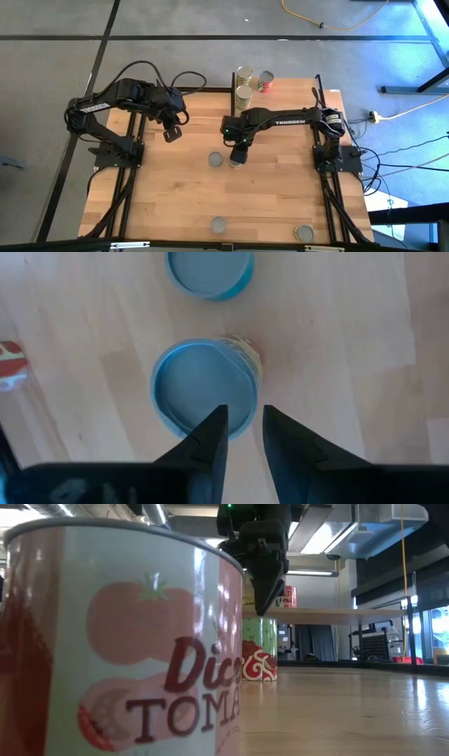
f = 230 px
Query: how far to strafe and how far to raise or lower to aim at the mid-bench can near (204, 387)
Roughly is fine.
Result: left 2 cm; up 0 cm
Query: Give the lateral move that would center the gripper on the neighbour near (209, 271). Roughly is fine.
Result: left 2 cm
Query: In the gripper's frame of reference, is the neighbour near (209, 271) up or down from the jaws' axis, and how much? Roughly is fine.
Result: up 7 cm
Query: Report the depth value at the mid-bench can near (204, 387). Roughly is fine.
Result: about 13 cm
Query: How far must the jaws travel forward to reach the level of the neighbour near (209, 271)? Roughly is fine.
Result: about 9 cm
